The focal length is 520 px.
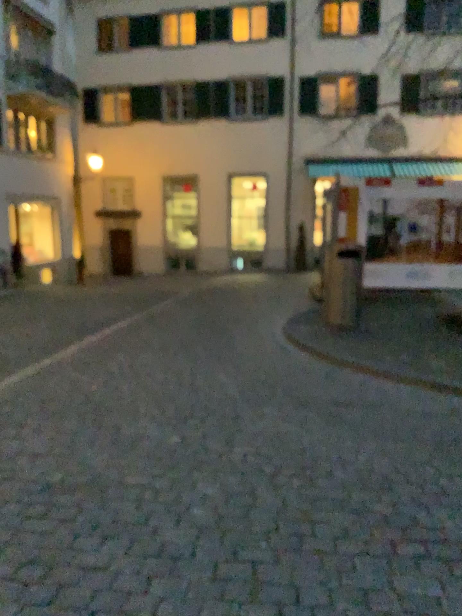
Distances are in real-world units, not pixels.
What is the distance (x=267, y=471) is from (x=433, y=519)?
94 cm

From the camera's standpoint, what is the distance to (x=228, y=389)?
462cm

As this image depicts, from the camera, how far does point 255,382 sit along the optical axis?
15.8ft

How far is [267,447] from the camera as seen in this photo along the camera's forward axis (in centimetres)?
344

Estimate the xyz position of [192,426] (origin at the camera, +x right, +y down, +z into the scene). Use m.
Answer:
(-0.27, 0.91, 3.81)

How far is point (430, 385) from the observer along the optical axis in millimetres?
4691

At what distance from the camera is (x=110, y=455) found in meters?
3.31

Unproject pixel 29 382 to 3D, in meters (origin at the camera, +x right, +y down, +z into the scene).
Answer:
(-1.89, 0.77, 4.92)

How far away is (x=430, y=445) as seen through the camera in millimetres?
3479

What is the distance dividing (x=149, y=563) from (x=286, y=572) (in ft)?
1.91

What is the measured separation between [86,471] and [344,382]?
259 cm

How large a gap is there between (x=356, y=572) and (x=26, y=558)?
4.63 feet

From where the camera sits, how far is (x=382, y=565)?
222 cm

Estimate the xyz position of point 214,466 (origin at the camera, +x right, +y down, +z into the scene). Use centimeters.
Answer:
(-10, 100, 315)

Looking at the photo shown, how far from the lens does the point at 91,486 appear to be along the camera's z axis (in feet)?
9.51

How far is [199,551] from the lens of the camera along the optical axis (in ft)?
7.58

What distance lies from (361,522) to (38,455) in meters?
2.02
